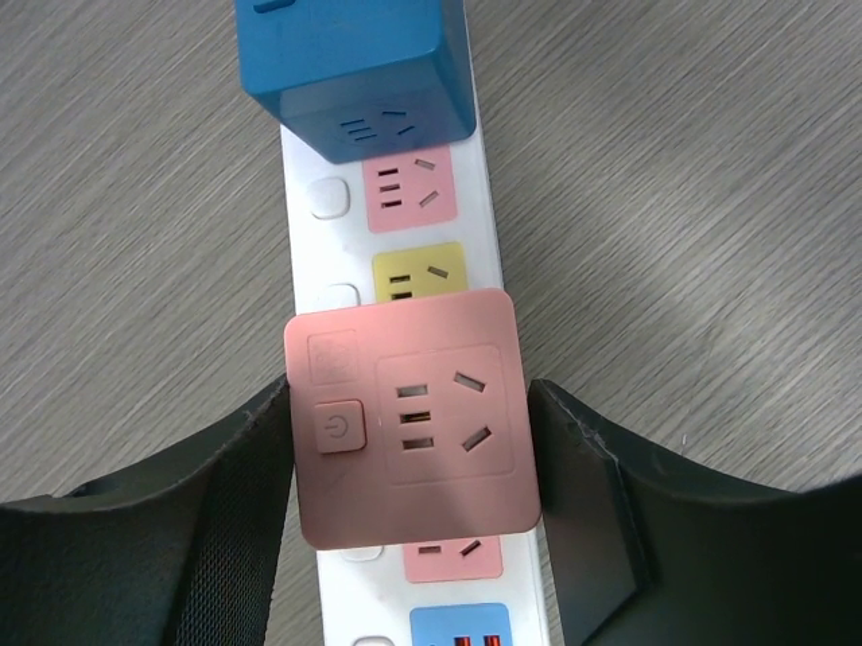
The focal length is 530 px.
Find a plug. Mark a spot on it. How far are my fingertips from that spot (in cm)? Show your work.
Where the fingertips would meet: at (420, 390), depth: about 14.9 cm
Plug: at (414, 443), depth: about 12.5 cm
Forward = object depth - fingertip depth = 12.5 - 14.9 = -2.4 cm
Right of the fingertips: about -0.1 cm
Down from the fingertips: about 1.0 cm
Distance = sqrt(forward^2 + right^2 + down^2) = sqrt((-2.4)^2 + (-0.1)^2 + 1.0^2) = 2.6 cm
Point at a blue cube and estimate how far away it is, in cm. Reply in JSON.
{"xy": [367, 77], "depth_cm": 14.1}
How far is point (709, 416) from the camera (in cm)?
20.0
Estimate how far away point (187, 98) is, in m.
0.252
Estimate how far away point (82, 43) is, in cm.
26.5
